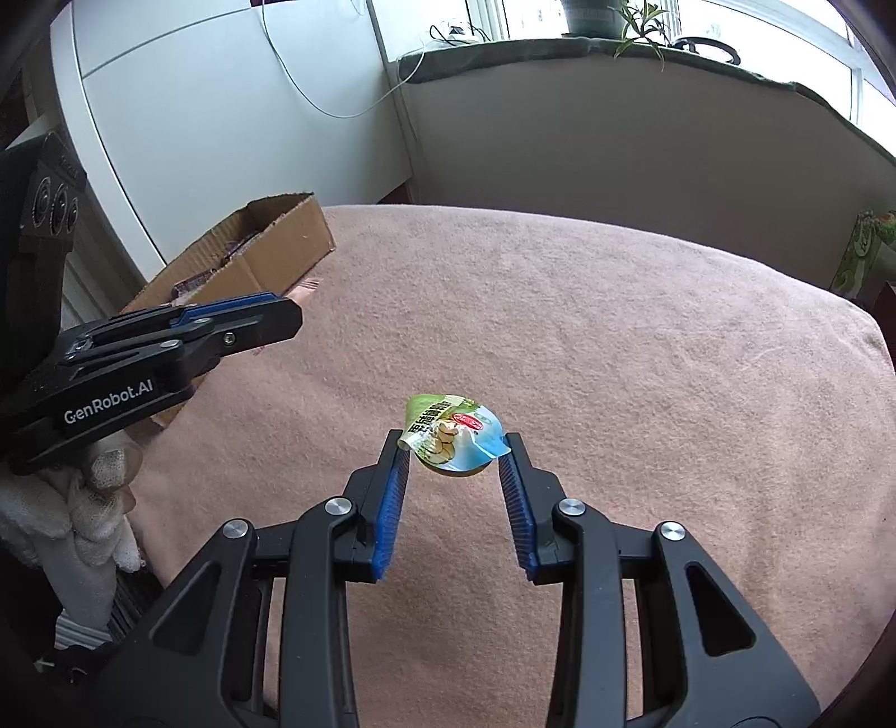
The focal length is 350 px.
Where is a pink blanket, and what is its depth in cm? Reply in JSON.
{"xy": [686, 382], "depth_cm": 16.0}
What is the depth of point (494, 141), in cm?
63.3
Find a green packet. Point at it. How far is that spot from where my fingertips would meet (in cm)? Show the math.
Where the fingertips would meet: pixel (452, 448), depth ~ 12.9 cm
Green packet: pixel (452, 433), depth ~ 10.5 cm
Ahead = object depth - fingertip depth = 10.5 - 12.9 = -2.4 cm
Right of the fingertips ~ 0.0 cm
Down from the fingertips ~ -1.2 cm
Total distance = sqrt(ahead**2 + right**2 + down**2) = sqrt((-2.4)**2 + 0.0**2 + (-1.2)**2) = 2.7 cm
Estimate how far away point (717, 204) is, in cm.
48.1
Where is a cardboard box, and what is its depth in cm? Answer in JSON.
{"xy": [294, 238], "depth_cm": 27.7}
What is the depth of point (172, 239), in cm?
34.7
